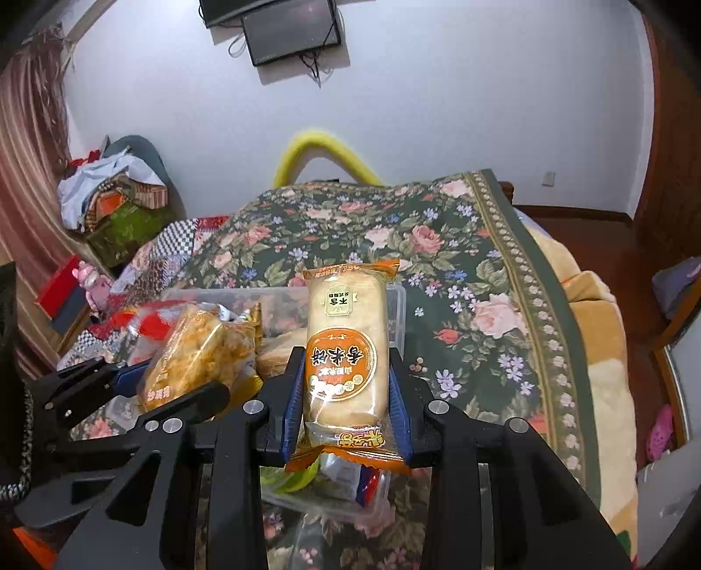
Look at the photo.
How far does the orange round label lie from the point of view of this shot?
10.2 cm.
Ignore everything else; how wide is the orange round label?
2.8 cm.
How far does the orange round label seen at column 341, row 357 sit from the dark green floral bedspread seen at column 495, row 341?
18.4 cm.
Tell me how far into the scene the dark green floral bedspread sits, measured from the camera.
21.9 cm.
